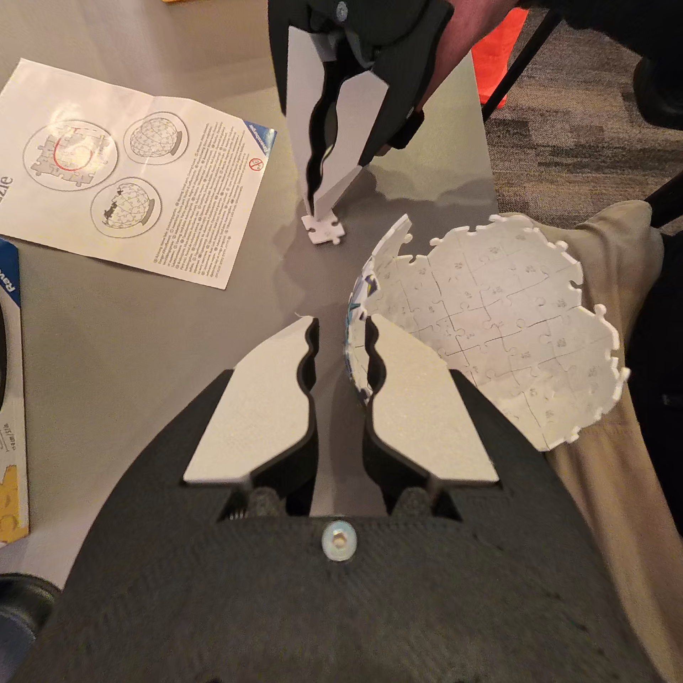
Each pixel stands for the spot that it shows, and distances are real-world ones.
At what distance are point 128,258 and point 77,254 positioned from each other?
36mm

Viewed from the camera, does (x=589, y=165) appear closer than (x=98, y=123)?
No

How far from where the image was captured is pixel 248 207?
0.750 feet

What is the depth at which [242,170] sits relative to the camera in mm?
235

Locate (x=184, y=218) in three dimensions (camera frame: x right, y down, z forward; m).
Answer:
(-0.121, -0.095, 0.221)

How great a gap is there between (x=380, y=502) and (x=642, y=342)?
25.3 centimetres

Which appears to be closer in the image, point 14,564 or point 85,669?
point 85,669

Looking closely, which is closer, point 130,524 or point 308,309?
point 130,524

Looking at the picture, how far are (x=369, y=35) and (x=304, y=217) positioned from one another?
0.376 feet

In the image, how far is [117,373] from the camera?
7.66 inches

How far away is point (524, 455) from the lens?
0.220 feet

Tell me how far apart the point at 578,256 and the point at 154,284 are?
0.380 m

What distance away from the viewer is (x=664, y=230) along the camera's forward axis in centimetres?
111.6

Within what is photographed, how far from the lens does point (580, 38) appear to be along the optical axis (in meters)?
1.339

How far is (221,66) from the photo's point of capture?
0.251m

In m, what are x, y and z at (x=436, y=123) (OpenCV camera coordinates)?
(0.088, -0.201, 0.265)

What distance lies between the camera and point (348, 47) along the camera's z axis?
160mm
